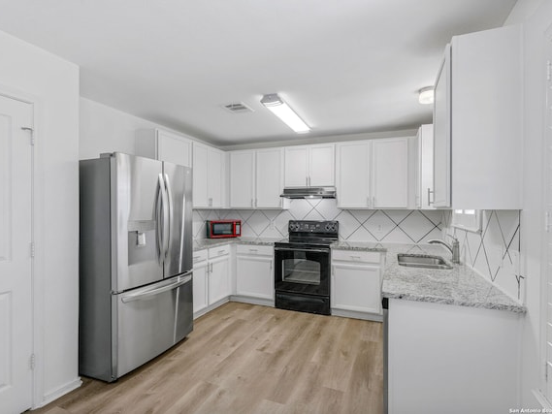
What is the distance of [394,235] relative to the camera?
3.66 metres

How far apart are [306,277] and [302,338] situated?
33.6 inches

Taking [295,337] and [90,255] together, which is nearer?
[90,255]

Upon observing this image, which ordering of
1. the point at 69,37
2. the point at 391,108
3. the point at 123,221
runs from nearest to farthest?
the point at 69,37 < the point at 123,221 < the point at 391,108

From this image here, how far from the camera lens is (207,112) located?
119 inches

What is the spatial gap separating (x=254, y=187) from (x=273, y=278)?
1.33 m

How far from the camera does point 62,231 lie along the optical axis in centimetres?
200

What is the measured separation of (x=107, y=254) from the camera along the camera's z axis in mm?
2115

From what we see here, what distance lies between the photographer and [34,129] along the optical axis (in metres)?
1.84

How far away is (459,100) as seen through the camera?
4.37ft

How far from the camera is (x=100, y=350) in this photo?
84.0 inches

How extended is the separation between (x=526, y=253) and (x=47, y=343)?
9.35 feet

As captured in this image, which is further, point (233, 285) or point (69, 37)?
point (233, 285)

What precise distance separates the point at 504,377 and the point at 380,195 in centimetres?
237

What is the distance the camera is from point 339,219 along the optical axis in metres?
3.92

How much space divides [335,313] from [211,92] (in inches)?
111

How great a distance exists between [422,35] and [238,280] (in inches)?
131

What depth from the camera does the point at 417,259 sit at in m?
2.75

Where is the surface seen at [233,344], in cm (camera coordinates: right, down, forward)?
(-41, 133, 271)

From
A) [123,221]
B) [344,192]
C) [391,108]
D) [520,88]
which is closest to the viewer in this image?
[520,88]

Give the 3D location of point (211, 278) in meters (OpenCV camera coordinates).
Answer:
(-0.79, 0.90, 3.50)

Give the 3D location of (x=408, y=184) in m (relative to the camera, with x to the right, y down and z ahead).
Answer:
(1.61, -0.27, 3.34)
